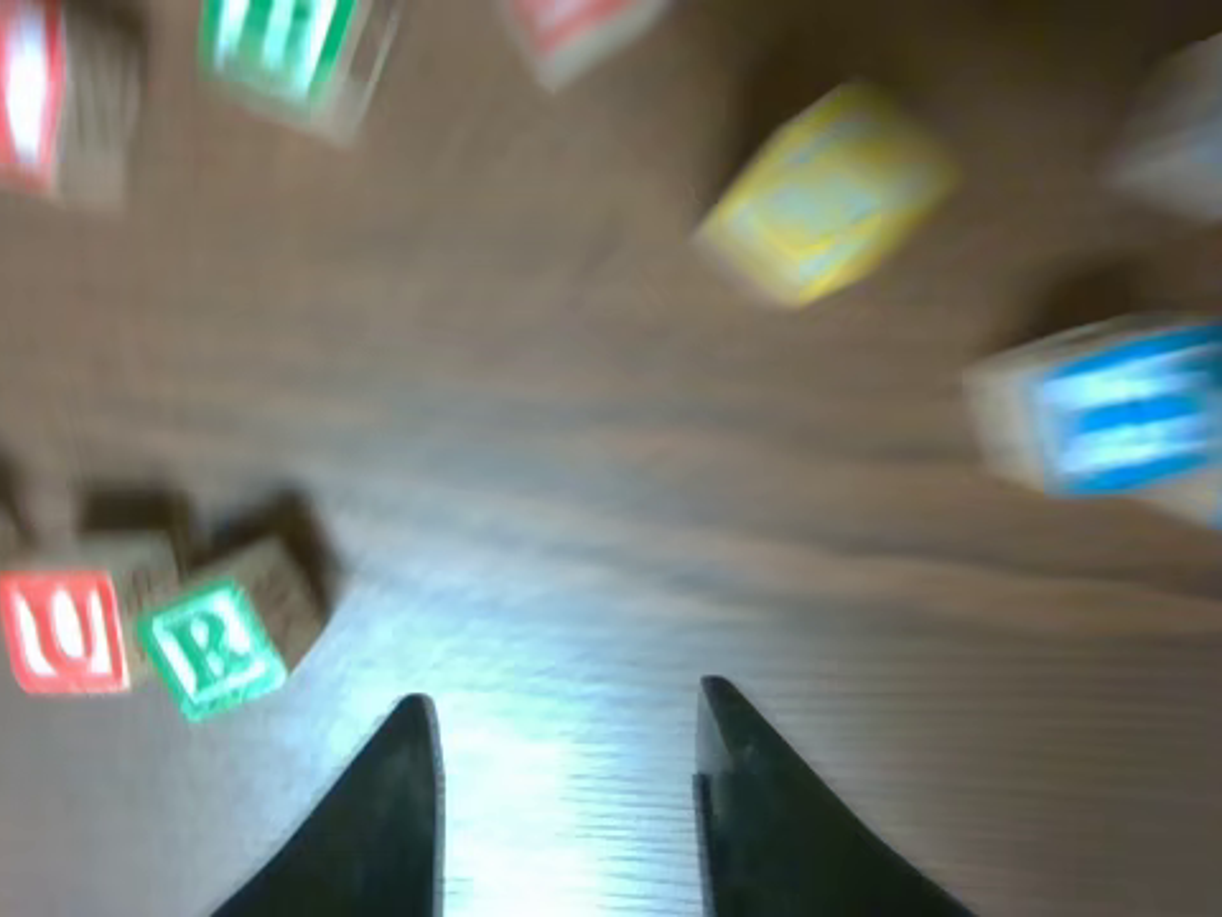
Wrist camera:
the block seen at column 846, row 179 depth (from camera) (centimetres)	16.8
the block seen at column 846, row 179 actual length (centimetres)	5.1
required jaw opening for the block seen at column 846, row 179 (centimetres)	3.4
